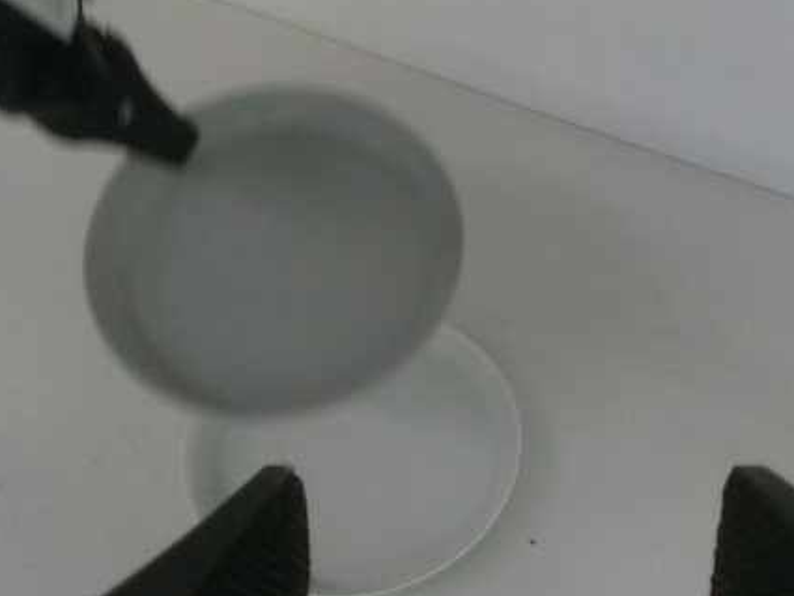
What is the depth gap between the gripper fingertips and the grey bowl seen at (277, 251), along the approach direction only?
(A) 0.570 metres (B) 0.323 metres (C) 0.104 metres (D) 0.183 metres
(B) 0.323 metres
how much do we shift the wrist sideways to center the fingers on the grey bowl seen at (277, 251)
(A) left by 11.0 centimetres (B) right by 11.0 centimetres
(A) left by 11.0 centimetres
